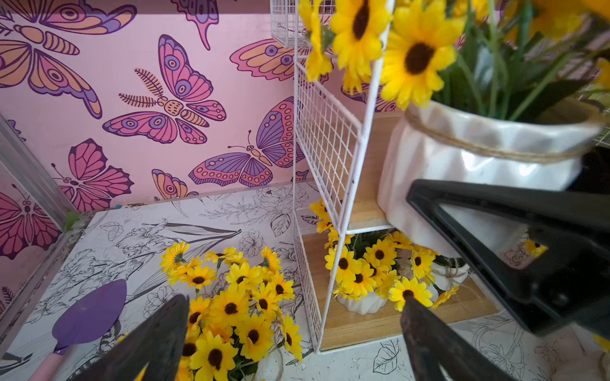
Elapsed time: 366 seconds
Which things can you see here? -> There are yellow artificial-looking flowers, white pots, a wire-sided shelf, a purple paddle-shaped object, butterfly wallpaper and black gripper parts.
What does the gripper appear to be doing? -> It seems to be handling or reaching for a white pot of yellow flowers at the shelf.
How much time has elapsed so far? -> The elapsed time is 366 seconds.
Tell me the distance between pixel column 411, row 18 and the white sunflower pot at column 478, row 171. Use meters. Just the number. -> 0.080
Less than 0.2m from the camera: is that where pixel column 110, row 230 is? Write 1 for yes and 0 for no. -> 0
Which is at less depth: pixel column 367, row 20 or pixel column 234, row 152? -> pixel column 367, row 20
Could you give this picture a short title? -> Sunflowers and butterfly wallpaper
